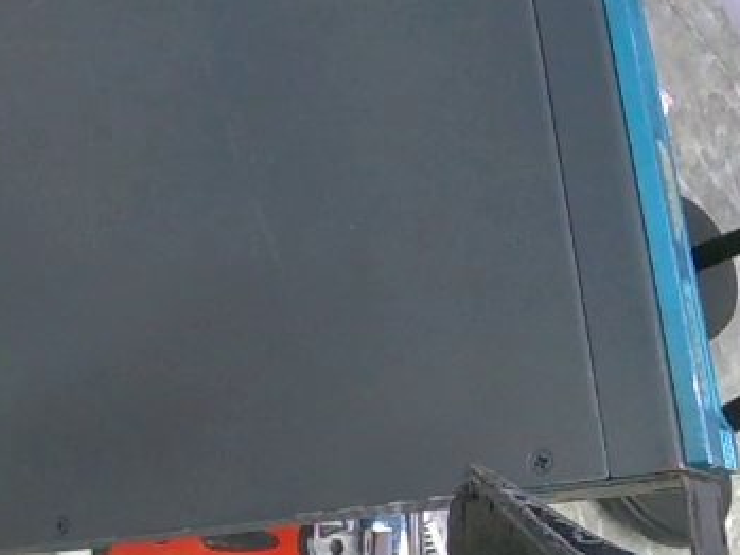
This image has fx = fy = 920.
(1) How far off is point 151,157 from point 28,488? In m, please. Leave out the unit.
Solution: 0.116
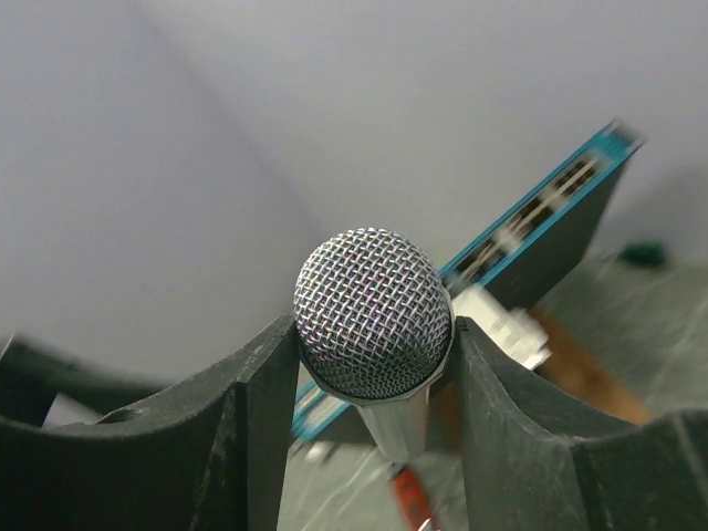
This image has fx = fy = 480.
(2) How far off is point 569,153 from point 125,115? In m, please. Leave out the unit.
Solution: 0.729
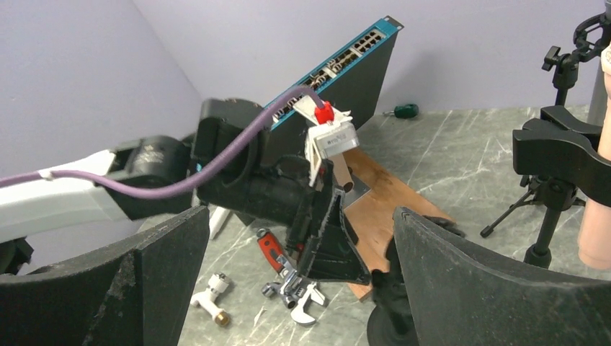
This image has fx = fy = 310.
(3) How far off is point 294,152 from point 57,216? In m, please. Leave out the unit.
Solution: 0.382
